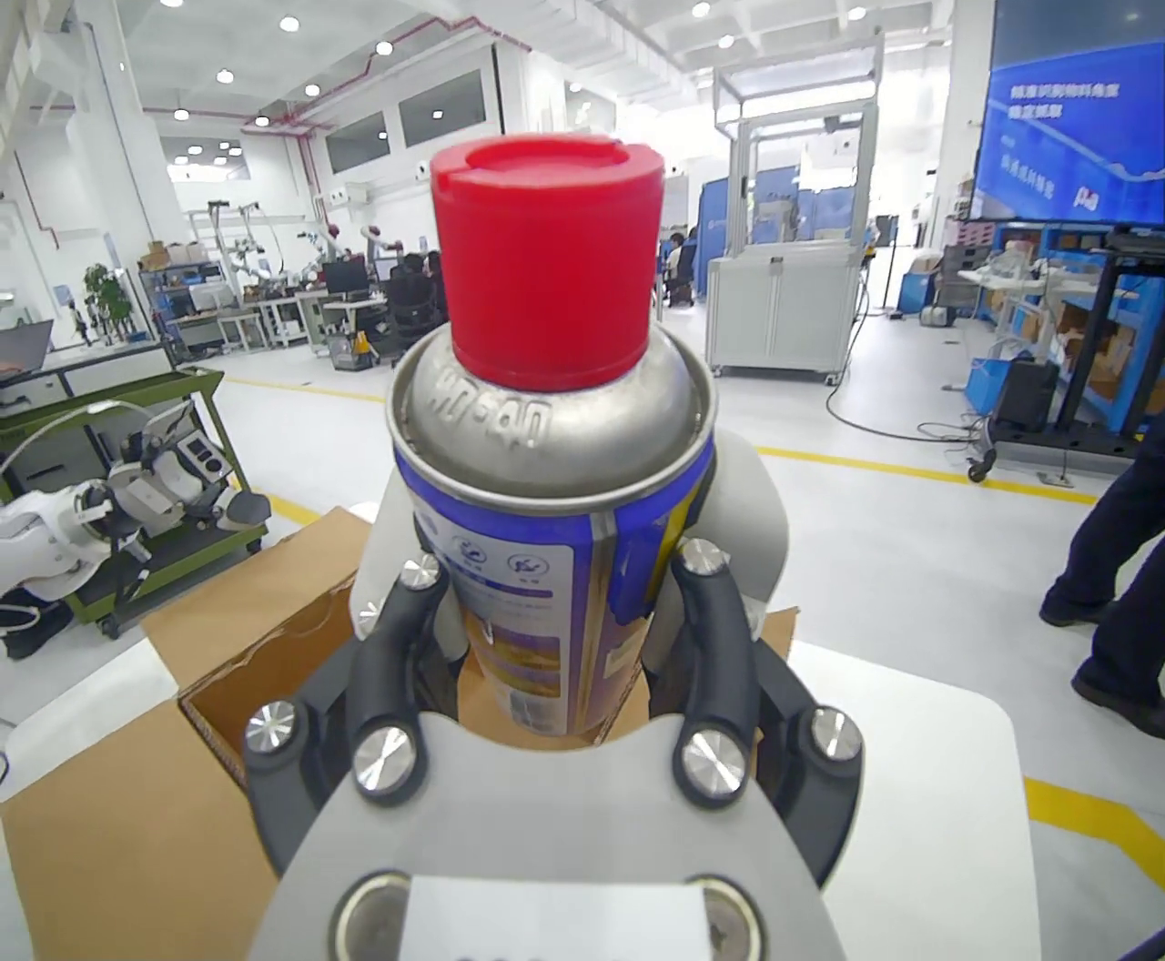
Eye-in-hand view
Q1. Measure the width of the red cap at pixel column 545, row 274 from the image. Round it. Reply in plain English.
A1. The red cap at pixel column 545, row 274 is roughly 3cm across.

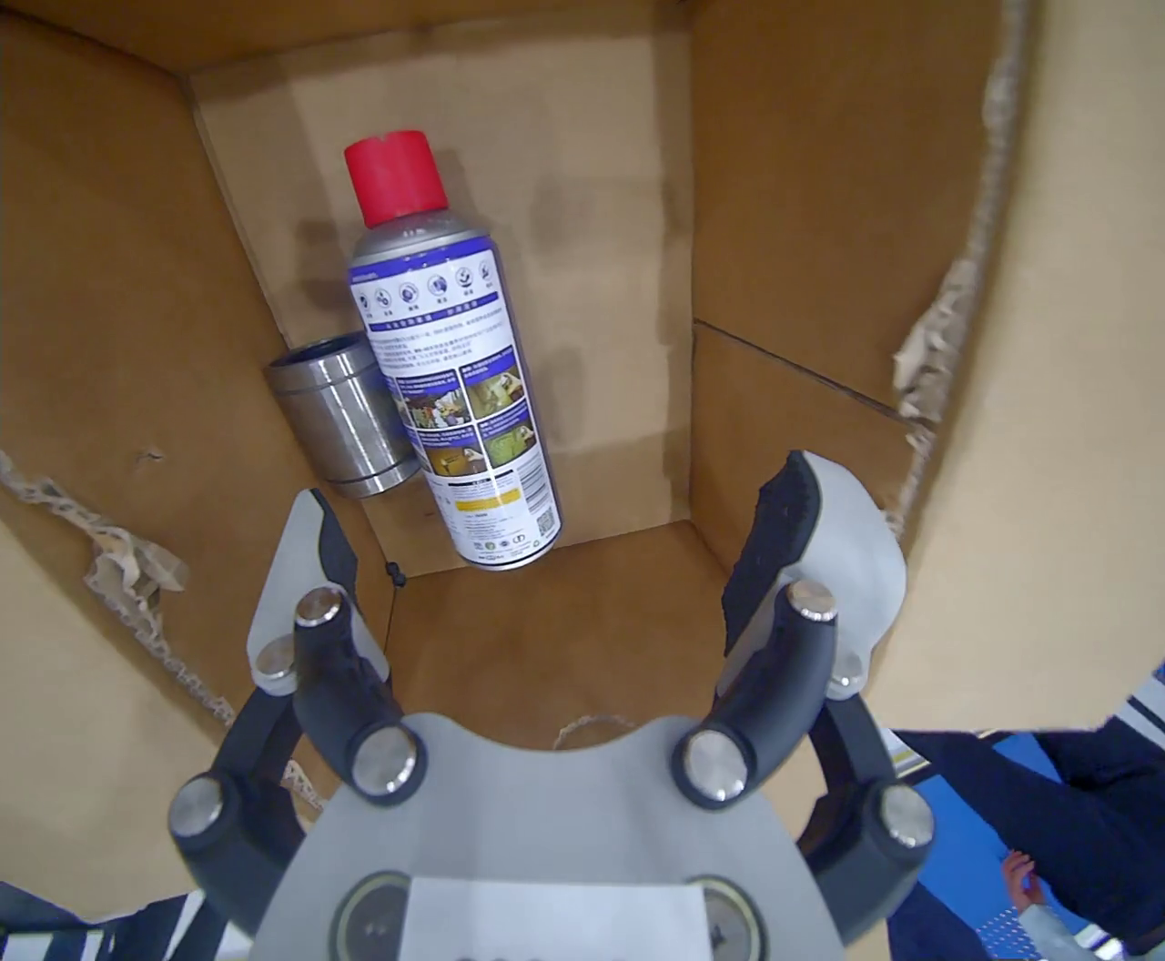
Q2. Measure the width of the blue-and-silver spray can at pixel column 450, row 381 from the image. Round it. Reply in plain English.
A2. The blue-and-silver spray can at pixel column 450, row 381 is roughly 6cm across.

